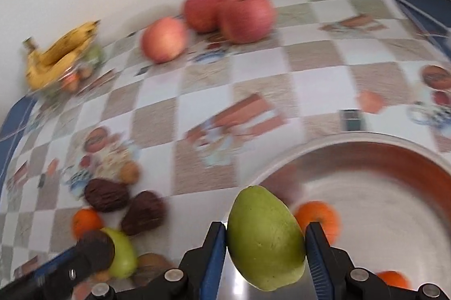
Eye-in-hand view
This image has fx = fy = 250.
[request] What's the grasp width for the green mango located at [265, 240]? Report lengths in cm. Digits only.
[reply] 3.6
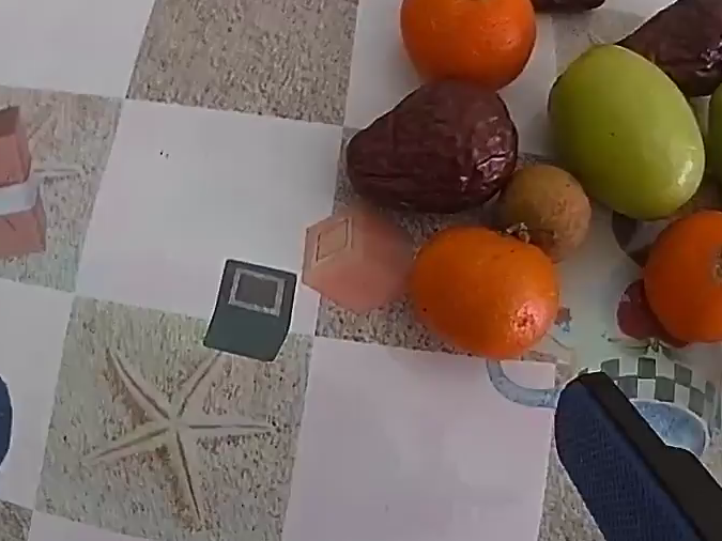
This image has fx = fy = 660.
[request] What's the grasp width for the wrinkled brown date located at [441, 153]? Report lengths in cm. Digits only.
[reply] 4.2
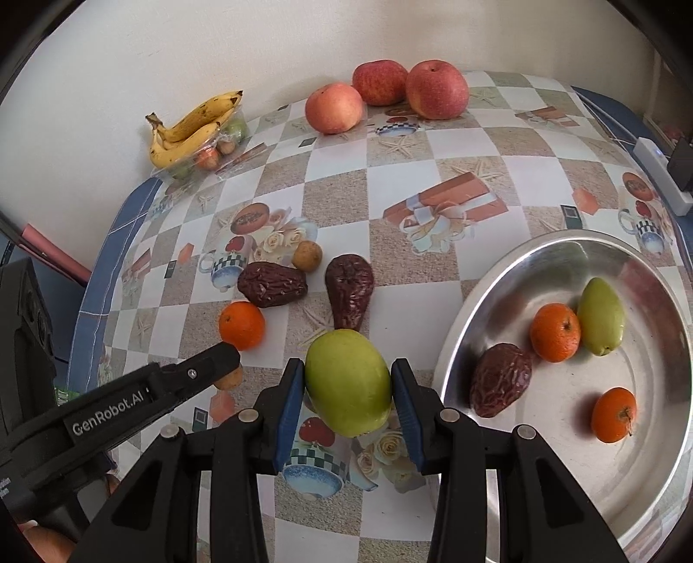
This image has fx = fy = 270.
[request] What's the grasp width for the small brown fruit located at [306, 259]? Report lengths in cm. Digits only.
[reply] 2.1
